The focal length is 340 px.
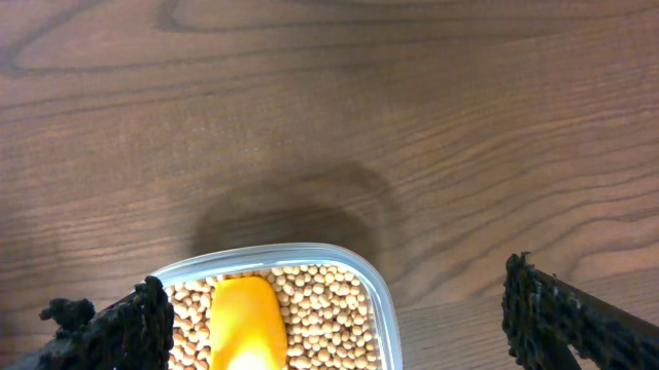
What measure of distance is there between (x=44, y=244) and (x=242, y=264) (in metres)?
0.19

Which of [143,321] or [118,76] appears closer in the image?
[143,321]

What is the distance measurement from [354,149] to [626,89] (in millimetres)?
214

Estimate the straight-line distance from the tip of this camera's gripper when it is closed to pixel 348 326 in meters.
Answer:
0.13

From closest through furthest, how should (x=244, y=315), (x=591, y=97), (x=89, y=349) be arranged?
(x=89, y=349) → (x=244, y=315) → (x=591, y=97)

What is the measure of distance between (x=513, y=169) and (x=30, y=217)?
14.90 inches

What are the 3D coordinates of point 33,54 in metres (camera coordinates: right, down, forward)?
(-0.231, -0.101, 0.261)

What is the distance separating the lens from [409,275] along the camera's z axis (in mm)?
256

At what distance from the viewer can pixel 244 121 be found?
0.26 metres

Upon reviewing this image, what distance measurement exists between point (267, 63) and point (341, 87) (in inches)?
2.40

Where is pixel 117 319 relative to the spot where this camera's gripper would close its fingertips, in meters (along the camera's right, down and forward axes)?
(-0.047, -0.004, -0.019)

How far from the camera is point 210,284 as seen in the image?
20.1 centimetres

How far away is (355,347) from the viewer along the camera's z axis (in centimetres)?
20.9

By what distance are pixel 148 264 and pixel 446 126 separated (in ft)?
0.83

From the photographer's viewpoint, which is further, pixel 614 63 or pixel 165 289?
pixel 614 63

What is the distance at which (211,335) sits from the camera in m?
0.18

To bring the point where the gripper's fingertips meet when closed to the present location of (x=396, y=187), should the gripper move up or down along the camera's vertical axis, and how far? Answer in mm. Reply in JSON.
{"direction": "up", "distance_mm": 31}

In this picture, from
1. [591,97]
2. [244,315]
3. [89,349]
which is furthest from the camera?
[591,97]

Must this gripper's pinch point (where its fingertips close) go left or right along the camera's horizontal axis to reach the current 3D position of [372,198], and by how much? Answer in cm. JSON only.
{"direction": "right", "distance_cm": 3.5}

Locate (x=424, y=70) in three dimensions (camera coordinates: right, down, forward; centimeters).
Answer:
(7.6, -8.7, 25.7)

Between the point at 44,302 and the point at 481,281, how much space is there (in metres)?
0.34

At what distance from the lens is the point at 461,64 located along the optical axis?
0.843 ft

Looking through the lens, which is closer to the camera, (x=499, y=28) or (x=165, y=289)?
(x=165, y=289)

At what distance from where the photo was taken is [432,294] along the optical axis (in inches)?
10.04

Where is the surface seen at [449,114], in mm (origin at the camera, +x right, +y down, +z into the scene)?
(95, -53, 257)

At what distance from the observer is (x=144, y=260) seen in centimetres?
25.9

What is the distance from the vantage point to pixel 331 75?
0.26 m
